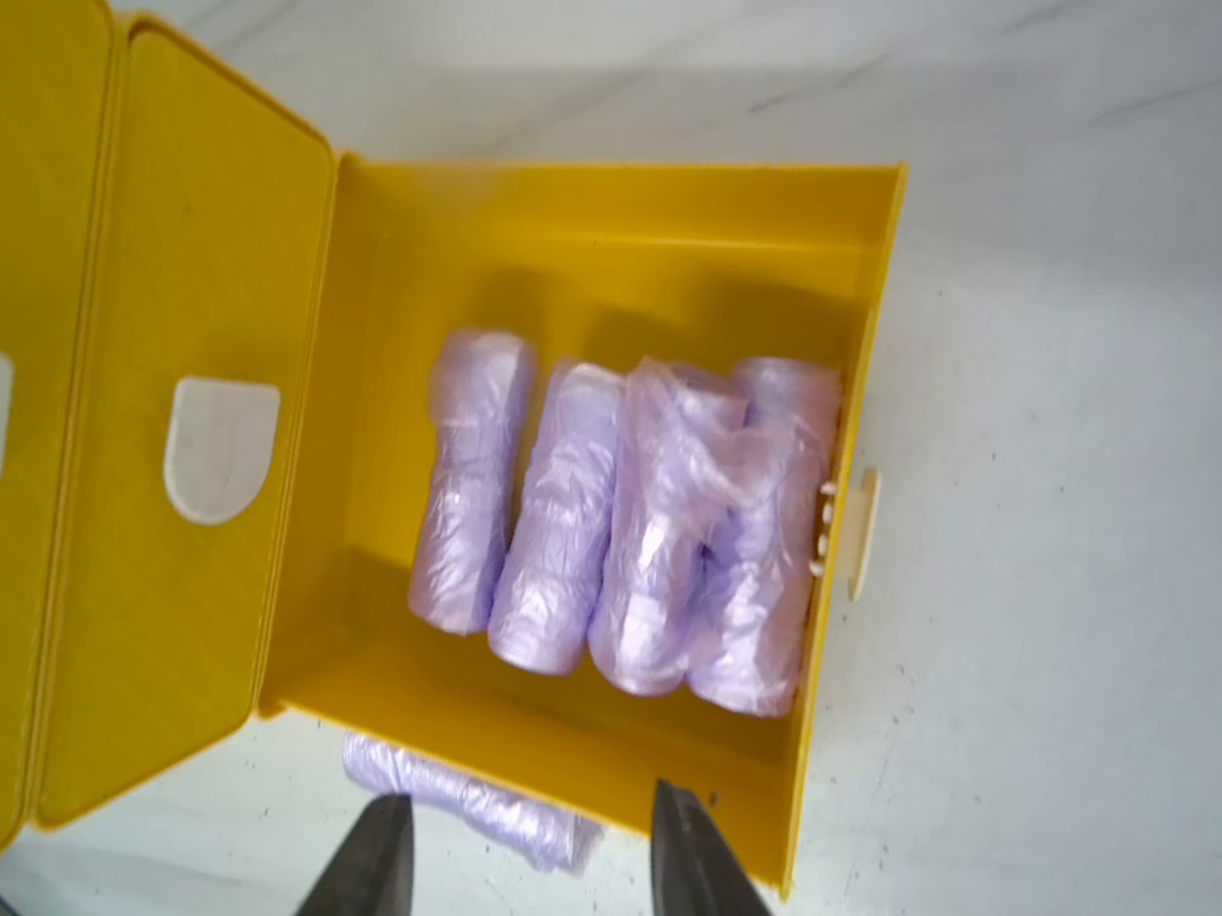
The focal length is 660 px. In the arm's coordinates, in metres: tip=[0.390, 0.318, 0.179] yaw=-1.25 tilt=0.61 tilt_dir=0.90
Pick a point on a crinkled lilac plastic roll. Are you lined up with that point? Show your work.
Crinkled lilac plastic roll: at (485, 364)
Where the gripper would land if lowered straight down: (674, 642)
Gap right in the image ≈ -0.066 m
Gap up in the image ≈ 0.086 m
Image right, in the arm's axes = (cos(yaw), sin(yaw)) = (cos(-1.25), sin(-1.25)) = (0.315, -0.949)
Image up, in the arm's axes = (-sin(yaw), cos(yaw)) = (0.949, 0.315)
Move = gap right × image right + gap up × image up = -0.066 × (0.315, -0.949) + 0.086 × (0.949, 0.315) = (0.061, 0.090) m
Target = tip + move = (0.390, 0.318) + (0.061, 0.090) = (0.451, 0.408) m
Length of the move = √(0.061² + 0.090²) = 0.109 m
Lined up (within 0.02 m)? 0.109 ≥ 0.02, so no
